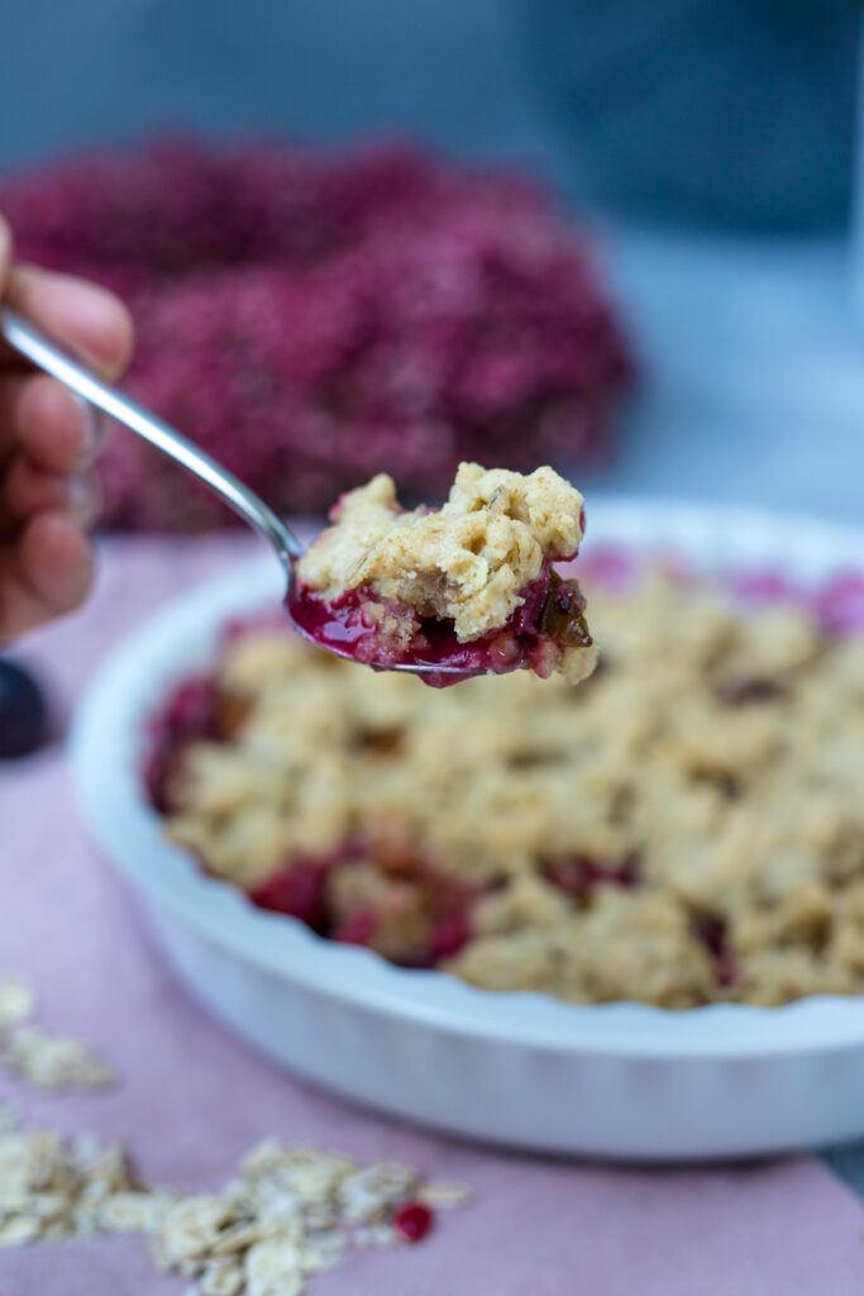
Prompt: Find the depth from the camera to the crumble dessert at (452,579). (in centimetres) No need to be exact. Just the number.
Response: 38

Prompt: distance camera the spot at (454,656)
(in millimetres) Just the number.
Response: 392

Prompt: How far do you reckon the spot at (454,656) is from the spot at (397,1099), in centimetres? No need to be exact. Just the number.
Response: 13

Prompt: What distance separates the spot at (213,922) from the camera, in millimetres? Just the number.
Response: 475

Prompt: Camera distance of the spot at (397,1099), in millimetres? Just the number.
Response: 482

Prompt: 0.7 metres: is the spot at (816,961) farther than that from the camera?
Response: no

